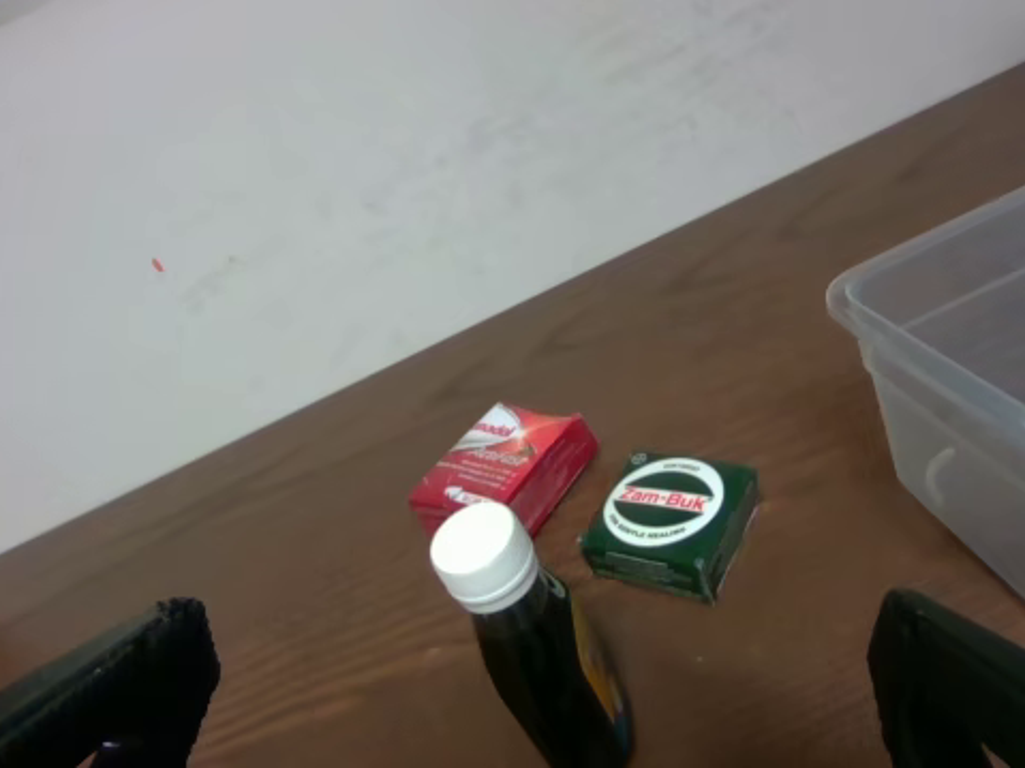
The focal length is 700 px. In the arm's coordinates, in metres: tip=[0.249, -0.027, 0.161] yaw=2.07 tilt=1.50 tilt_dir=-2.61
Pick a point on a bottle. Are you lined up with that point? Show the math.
Bottle: at (555, 681)
Going straight down, the gripper lands: below the picture
Offset right in the picture ≈ -0.034 m
Offset up in the picture ≈ 0.079 m
Picture right, in the arm's axes = (cos(yaw), sin(yaw)) = (cos(2.07), sin(2.07)) = (-0.479, 0.878)
Picture up, in the arm's axes = (-sin(yaw), cos(yaw)) = (-0.878, -0.479)
Move = offset right × picture right + offset up × picture up = -0.034 × (-0.479, 0.878) + 0.079 × (-0.878, -0.479) = (-0.053, -0.068) m
Target = tip + move = (0.249, -0.027) + (-0.053, -0.068) = (0.196, -0.095) m
Length of the move = √((-0.053)² + (-0.068)²) = 0.086 m
Lined up (within 0.02 m)? 0.086 ≥ 0.02, so no
